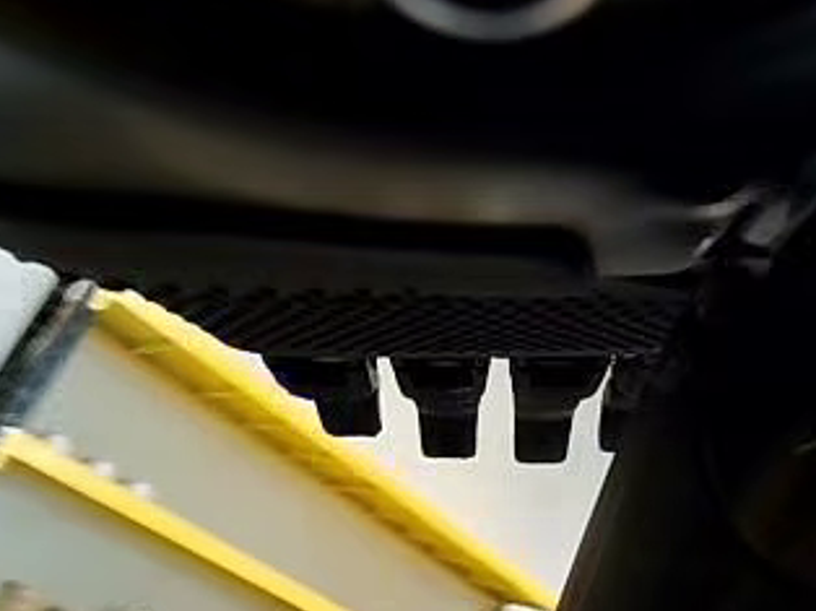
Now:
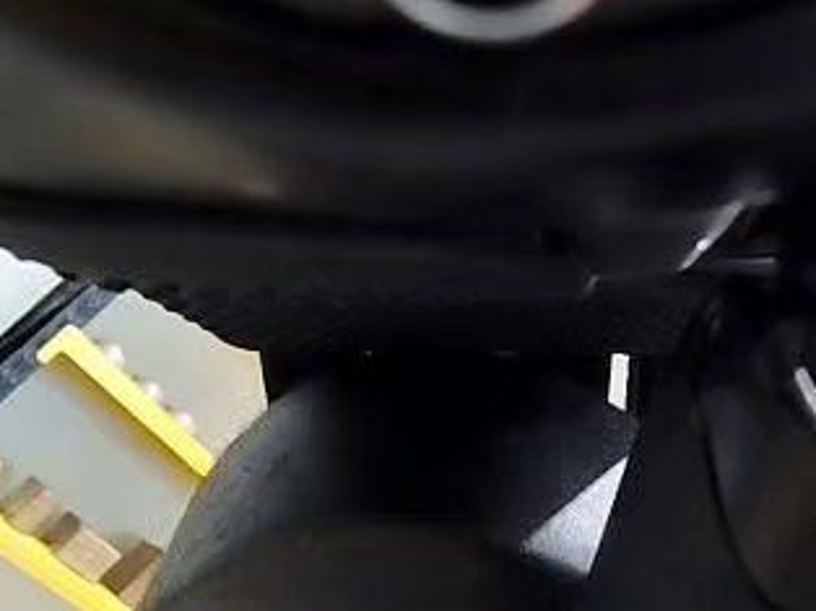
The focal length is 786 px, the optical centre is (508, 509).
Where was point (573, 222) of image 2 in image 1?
on the gripper
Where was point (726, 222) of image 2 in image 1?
on the gripper
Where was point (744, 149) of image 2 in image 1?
on the gripper
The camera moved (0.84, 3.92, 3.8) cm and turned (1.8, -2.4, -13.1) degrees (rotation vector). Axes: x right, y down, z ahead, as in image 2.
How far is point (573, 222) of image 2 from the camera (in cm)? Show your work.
Match in image 1: it moves with the camera, so can't triangulate
Depth ≈ 6.6 cm
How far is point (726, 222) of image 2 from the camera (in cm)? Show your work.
Match in image 1: it moves with the camera, so can't triangulate
Depth ≈ 6.7 cm
